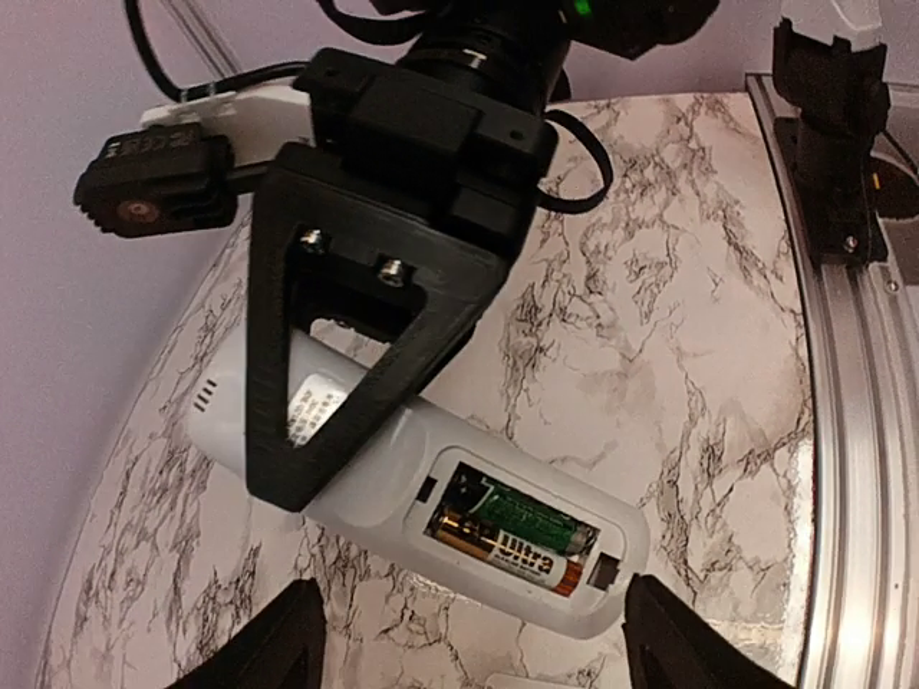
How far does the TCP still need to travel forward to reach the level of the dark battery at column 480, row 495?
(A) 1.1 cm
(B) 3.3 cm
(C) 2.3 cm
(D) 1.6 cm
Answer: (B)
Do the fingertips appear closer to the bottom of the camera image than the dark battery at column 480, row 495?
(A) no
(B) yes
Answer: (B)
